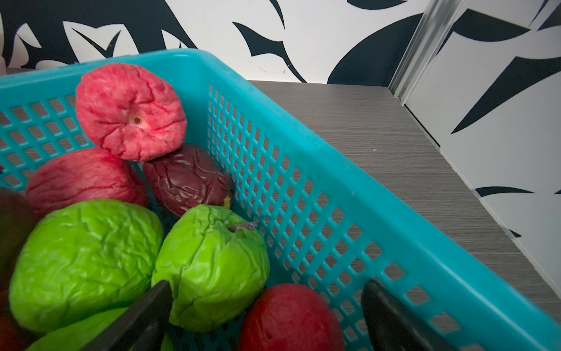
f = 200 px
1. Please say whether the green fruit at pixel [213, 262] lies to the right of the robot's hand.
No
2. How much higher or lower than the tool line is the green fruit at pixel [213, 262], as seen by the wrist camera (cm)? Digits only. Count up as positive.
1.4
